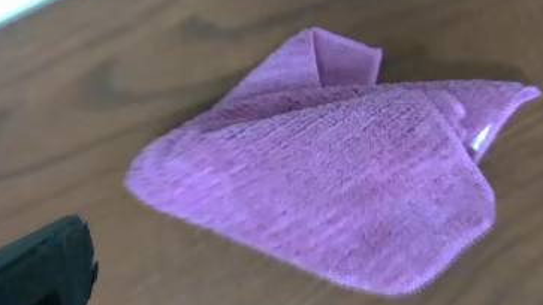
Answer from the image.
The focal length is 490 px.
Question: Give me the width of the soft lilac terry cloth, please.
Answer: 163 millimeters.

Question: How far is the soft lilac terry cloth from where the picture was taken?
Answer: 241 millimeters.

